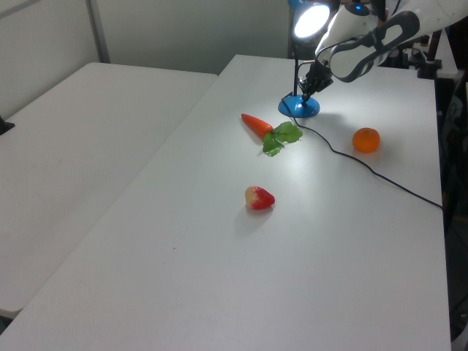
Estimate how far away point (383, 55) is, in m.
1.173
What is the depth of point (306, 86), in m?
1.407
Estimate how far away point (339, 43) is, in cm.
120.5
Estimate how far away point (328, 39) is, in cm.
122.3
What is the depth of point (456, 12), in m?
0.948
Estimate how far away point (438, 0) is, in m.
0.952
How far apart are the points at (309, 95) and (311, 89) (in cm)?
4.0
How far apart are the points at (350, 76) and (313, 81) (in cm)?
23.7
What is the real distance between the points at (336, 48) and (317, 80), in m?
0.233
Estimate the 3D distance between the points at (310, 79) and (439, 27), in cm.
42.3
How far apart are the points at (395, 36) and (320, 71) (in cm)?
30.9
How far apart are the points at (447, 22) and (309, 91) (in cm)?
48.9
